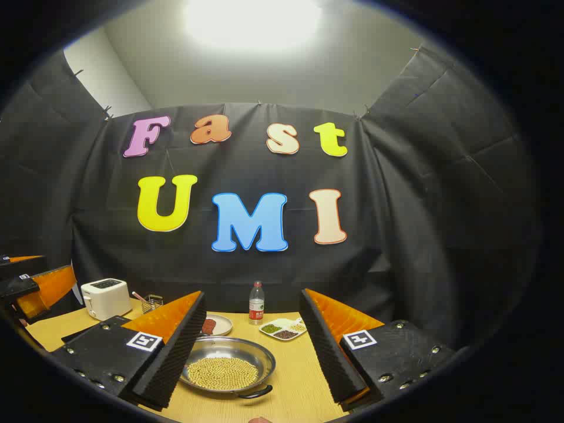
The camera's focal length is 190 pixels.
What is the direct line distance between the white two-slot toaster at (106, 298) and the spot at (316, 236)? About 36.8 inches apart.
which is nearer, the spot at (229, 277) or the spot at (263, 155) Closer: the spot at (229, 277)
What's the camera depth reading for the white two-slot toaster at (106, 298)? Somewhere near 14.3 inches.
Estimate the distance that separates the spot at (229, 277) and the spot at (185, 137). Looks like 34.8 inches.
At what distance from the camera does the spot at (261, 247) appear? Depth: 32.5 inches.
What's the z-distance of the spot at (373, 279) from the camera? Depth: 31.9 inches.
How far from the camera would you say the spot at (316, 236) is? The camera is 34.2 inches from the spot at (316, 236).
Estimate how far from the lens the spot at (139, 163) is. The spot at (139, 163) sits about 30.9 inches away.
